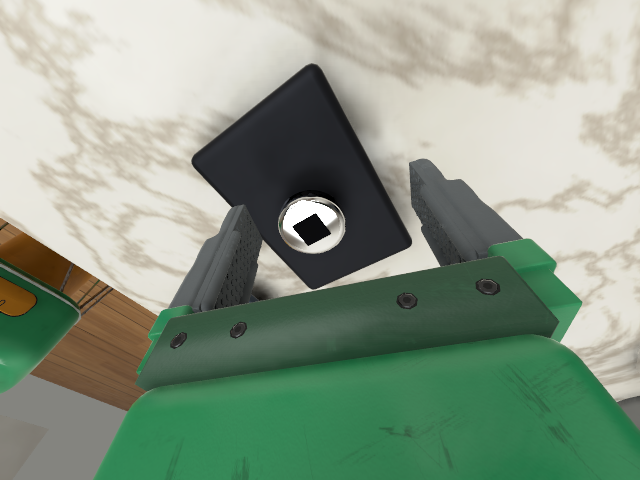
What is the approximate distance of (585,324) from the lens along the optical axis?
338 mm

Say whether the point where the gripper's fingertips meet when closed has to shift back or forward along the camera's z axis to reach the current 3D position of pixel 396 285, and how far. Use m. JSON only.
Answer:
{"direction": "back", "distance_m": 0.088}

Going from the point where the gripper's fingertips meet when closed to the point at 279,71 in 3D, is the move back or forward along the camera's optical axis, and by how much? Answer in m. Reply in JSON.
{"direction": "forward", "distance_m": 0.022}

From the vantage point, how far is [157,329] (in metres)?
0.087

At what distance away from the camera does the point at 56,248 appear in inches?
10.49

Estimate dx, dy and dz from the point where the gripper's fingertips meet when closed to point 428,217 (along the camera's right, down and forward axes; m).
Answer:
(0.047, 0.010, -0.031)

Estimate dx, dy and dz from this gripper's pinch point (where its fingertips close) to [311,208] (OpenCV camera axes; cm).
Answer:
(-1.1, 0.0, 1.6)

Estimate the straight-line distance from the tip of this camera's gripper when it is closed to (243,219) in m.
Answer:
0.050

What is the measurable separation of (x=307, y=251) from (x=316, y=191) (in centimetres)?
4.5

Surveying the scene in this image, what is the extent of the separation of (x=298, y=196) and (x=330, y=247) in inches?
1.76

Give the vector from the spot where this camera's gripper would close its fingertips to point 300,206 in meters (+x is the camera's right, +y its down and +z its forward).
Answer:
(-0.018, -0.001, 0.015)

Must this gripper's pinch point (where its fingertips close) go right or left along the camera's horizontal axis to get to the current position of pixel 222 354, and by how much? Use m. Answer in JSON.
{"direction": "left", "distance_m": 0.029}

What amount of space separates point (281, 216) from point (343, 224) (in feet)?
0.140

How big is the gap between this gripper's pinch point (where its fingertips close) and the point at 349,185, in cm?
4.3

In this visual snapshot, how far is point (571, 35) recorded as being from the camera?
0.162 metres

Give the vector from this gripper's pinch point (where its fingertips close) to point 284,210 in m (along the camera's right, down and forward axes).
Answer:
(-0.029, 0.001, 0.018)

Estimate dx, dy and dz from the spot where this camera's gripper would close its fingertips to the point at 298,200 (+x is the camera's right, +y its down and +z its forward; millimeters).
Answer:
(-19, -5, 14)

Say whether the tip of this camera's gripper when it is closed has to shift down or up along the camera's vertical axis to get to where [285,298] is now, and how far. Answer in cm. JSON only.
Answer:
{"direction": "down", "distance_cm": 3.7}

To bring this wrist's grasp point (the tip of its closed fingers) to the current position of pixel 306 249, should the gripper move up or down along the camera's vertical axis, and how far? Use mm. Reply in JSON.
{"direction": "down", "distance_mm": 28}

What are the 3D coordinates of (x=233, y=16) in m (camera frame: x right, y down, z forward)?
(-0.054, -0.138, 0.158)
